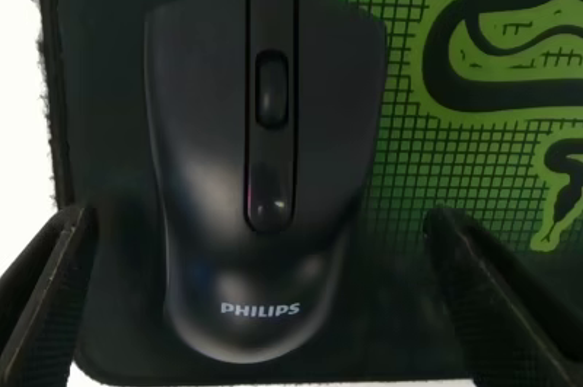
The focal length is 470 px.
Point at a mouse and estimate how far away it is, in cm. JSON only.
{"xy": [264, 63], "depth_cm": 9.9}
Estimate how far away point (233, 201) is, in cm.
10.7
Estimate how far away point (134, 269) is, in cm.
15.2
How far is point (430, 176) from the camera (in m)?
0.147
